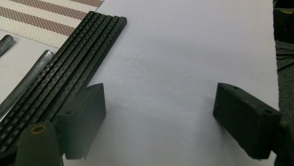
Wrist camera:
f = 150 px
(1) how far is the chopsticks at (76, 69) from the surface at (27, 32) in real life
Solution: 72 mm
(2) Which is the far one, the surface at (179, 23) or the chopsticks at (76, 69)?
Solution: the surface at (179, 23)
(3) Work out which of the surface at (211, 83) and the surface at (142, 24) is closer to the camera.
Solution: the surface at (211, 83)
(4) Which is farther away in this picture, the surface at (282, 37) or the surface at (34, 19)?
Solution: the surface at (282, 37)
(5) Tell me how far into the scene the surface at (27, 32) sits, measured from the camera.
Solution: 140 mm
